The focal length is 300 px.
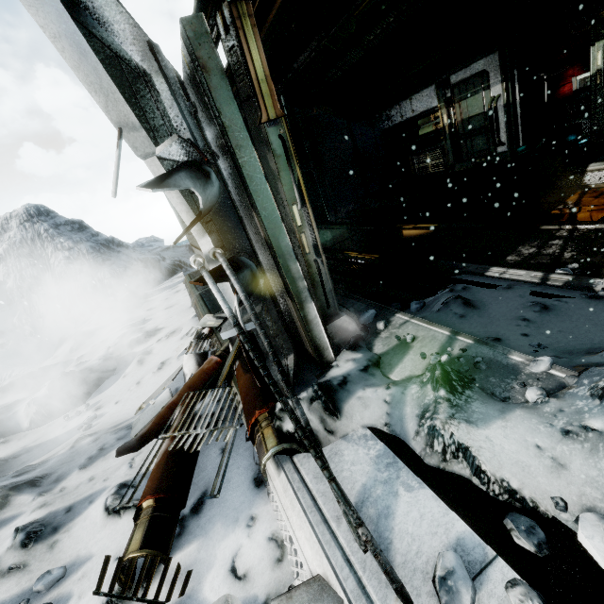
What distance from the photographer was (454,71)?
8.51m

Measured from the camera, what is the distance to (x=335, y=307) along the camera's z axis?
2.84 meters

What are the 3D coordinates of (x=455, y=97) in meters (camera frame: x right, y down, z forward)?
(4.49, -5.99, 8.85)

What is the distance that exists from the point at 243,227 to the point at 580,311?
330 cm

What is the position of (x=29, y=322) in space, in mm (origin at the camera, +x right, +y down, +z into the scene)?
(-9917, 739, 11000)

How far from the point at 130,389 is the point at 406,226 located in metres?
6.90

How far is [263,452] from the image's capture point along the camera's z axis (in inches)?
77.5

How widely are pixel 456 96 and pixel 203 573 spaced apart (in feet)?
37.8

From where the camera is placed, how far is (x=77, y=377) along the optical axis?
545 cm

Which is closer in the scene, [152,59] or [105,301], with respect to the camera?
[152,59]

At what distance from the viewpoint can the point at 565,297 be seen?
314 cm

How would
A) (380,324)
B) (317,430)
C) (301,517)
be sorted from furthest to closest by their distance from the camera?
1. (380,324)
2. (317,430)
3. (301,517)

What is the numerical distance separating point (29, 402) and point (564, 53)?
1387cm

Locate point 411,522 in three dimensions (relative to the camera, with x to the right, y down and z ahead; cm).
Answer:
(53, 106, 146)

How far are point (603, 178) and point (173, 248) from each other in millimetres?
16705

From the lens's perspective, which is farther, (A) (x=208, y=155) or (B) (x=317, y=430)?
(A) (x=208, y=155)

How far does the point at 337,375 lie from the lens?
8.12 feet

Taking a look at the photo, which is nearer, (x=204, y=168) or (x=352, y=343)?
(x=204, y=168)

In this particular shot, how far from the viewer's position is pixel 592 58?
20.5 ft

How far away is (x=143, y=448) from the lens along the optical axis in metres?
3.03

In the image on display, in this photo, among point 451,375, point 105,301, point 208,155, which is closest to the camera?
point 451,375

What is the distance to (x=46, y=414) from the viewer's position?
471cm

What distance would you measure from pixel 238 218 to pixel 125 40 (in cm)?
133
